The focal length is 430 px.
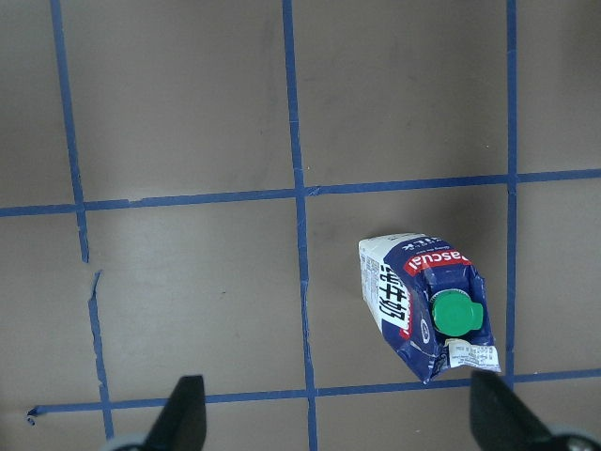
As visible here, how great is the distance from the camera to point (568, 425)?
0.53 meters

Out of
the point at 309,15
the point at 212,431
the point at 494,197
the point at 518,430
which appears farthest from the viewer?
the point at 212,431

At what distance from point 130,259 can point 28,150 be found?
0.526 feet

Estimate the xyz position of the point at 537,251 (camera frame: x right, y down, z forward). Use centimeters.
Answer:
(26.5, 3.3, 49.6)

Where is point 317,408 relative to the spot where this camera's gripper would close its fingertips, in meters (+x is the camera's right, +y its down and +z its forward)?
(0.003, 0.163, 0.361)

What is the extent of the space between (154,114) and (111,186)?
93mm

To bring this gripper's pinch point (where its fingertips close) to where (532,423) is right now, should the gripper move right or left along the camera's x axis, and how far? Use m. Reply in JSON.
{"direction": "right", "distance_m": 0.048}

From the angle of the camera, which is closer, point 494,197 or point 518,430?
point 518,430

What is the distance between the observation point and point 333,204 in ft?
1.59

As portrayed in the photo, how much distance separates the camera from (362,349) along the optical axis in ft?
1.68

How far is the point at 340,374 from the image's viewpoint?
20.26 inches

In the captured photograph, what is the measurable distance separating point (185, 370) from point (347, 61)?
0.40m

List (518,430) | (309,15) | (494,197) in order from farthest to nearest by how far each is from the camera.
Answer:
(494,197), (309,15), (518,430)

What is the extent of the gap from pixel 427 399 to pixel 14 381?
49.3cm

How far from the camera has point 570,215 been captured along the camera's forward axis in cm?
49.1

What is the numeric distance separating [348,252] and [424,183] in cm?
11.4

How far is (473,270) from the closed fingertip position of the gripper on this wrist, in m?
0.20

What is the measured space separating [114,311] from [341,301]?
262mm

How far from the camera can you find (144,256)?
49.1cm

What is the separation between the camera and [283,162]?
0.48m

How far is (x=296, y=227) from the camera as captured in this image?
488mm

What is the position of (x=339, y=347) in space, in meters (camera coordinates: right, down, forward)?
(0.039, 0.146, 0.510)

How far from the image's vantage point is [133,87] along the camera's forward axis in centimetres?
46.4

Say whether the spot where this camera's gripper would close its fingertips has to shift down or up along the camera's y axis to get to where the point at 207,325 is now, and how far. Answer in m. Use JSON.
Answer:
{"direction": "down", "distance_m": 0.059}

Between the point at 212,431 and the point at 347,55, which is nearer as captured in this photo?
the point at 347,55

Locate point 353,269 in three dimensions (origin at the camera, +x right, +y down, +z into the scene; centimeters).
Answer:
(5.4, 5.3, 49.6)
